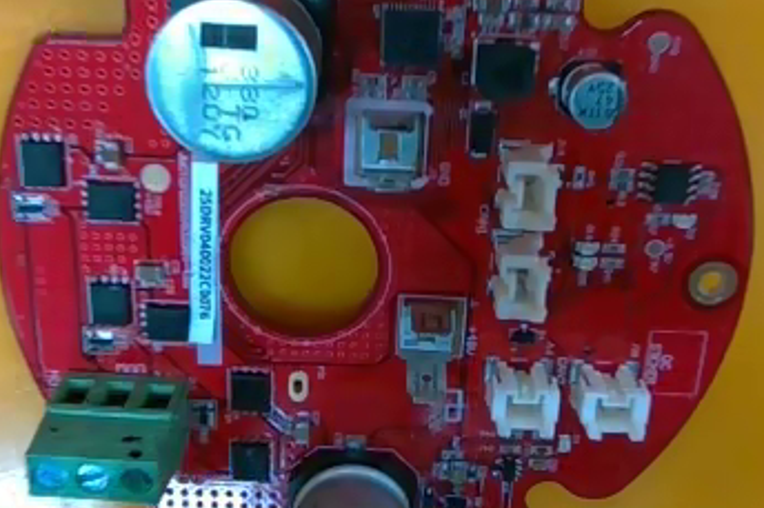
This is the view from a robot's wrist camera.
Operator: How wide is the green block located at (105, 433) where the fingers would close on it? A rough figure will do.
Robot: 2cm
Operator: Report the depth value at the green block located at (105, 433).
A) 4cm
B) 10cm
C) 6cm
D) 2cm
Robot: B)
